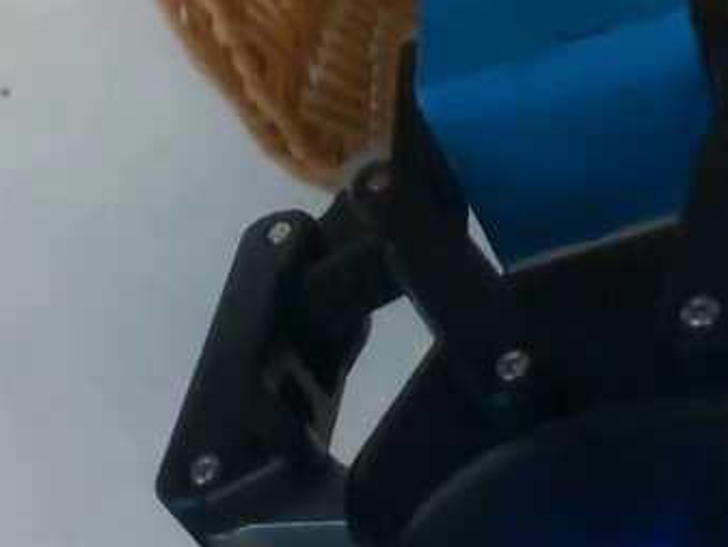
viewer distance to point <59, 437> (mm):
524
point <139, 210> camera distance (mm):
438
distance camera to point <402, 359> (mm):
468
depth diff point <147, 489> - point <294, 197> (mm):
113
depth reading for point <42, 145> (mm):
426
point <139, 210> ↔ point <294, 197> distance (mm):
54
